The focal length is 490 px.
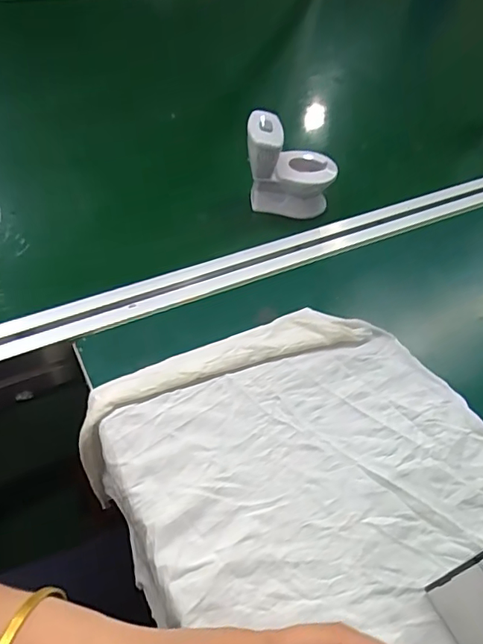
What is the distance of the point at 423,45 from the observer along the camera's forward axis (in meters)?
1.57

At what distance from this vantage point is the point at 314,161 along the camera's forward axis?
1.828 feet

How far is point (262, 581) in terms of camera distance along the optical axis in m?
0.32

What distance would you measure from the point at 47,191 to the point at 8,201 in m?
0.10

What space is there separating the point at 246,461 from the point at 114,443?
0.327 feet

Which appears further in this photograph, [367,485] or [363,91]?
[363,91]

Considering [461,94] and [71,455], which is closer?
[71,455]

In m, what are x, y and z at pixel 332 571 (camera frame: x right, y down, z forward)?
(0.060, 0.166, 0.328)

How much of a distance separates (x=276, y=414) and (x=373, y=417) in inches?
3.15

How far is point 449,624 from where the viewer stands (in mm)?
313

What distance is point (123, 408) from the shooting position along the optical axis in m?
0.39

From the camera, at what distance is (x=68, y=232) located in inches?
41.35

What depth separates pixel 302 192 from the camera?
555 millimetres

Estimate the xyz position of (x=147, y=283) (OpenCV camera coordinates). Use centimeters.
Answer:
(-9.1, -3.7, 47.9)

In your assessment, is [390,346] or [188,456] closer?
[188,456]

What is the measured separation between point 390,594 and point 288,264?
1.012 ft

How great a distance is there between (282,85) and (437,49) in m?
0.56

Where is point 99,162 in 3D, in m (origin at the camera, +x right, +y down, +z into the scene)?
(-0.258, -0.290, 0.896)

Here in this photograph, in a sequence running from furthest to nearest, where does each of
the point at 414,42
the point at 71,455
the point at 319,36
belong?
the point at 414,42 > the point at 319,36 > the point at 71,455

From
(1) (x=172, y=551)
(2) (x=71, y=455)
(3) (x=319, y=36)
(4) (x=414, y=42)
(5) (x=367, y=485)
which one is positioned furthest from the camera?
(4) (x=414, y=42)

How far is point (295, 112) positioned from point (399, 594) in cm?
159.0

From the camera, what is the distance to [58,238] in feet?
3.42

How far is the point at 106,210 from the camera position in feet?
3.33
